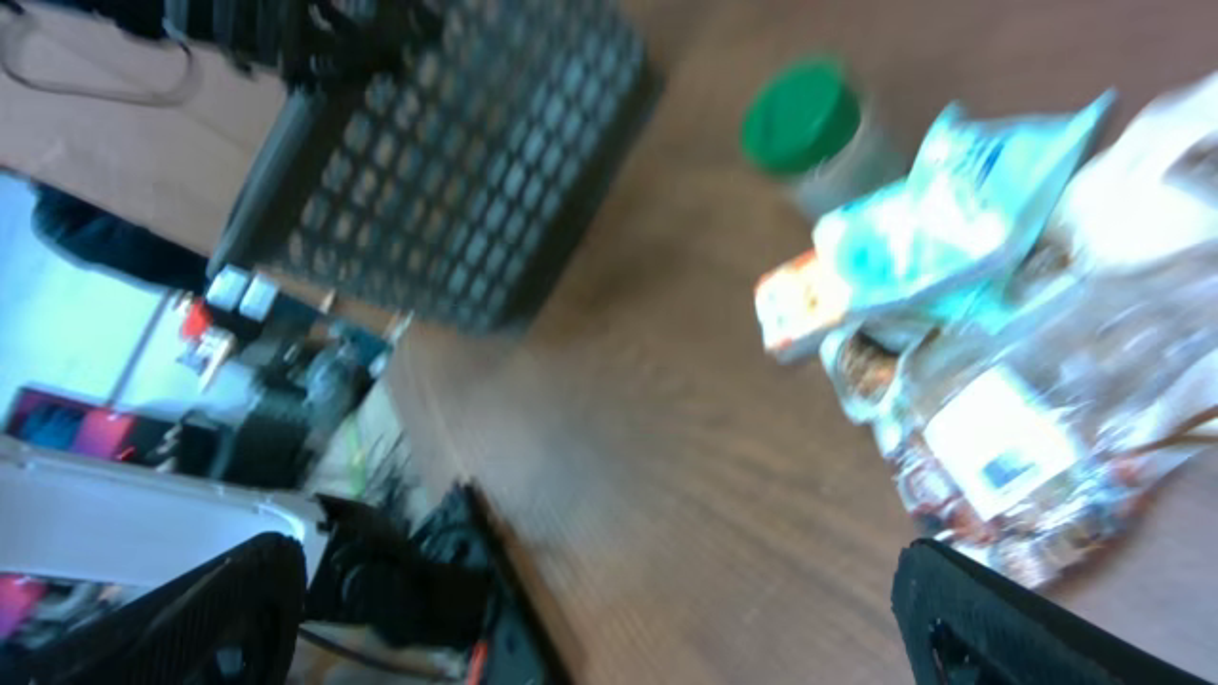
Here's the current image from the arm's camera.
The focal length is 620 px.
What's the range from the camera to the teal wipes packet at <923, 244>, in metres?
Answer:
0.268 m.
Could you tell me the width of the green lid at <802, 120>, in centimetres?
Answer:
6.2 cm.
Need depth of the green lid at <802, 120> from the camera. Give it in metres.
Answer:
0.327 m.
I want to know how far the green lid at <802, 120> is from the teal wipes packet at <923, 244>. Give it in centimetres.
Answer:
10.2 cm.
